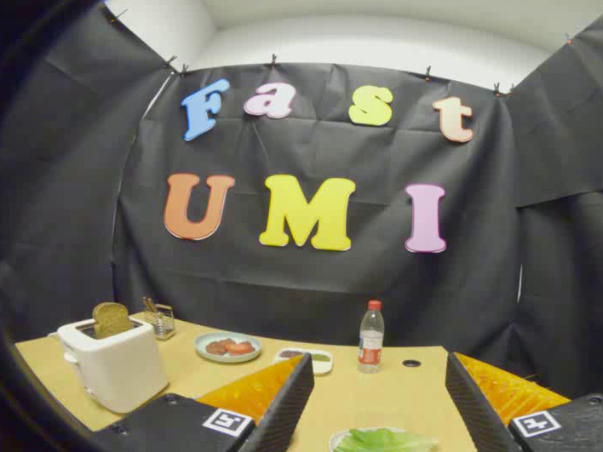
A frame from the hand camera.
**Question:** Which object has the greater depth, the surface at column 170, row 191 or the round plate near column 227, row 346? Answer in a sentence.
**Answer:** When the surface at column 170, row 191 and the round plate near column 227, row 346 are compared by camera distance, the farther is the surface at column 170, row 191.

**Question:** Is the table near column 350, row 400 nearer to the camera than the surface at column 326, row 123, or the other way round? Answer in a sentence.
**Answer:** Of the surface at column 326, row 123 and the table near column 350, row 400, the camera is closer to the table near column 350, row 400.

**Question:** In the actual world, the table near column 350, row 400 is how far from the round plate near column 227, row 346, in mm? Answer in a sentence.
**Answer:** The vector from the table near column 350, row 400 to the round plate near column 227, row 346 has a length of 405 mm.

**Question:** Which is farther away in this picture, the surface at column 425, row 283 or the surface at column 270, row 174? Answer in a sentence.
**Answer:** Of the surface at column 425, row 283 and the surface at column 270, row 174, the camera is farther from the surface at column 270, row 174.

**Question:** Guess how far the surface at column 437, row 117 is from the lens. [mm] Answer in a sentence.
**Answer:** The surface at column 437, row 117 lies at roughly 1020 mm from the camera.

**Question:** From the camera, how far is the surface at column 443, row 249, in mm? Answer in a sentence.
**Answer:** Seen from the camera, the surface at column 443, row 249 lies at a depth of 952 mm.

